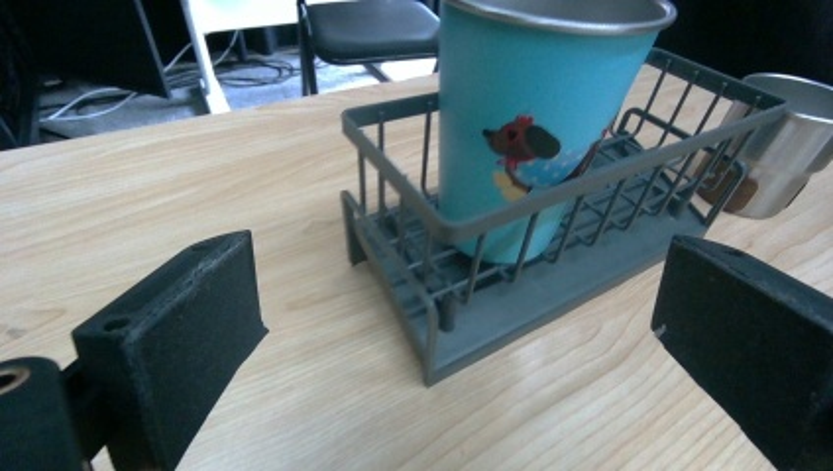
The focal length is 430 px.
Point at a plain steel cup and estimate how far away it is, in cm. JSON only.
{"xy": [777, 148], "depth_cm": 28.7}
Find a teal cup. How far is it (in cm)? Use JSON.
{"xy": [535, 122], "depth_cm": 14.9}
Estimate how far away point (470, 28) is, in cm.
13.8
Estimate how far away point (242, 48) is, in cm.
188.2
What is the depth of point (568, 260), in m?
0.250
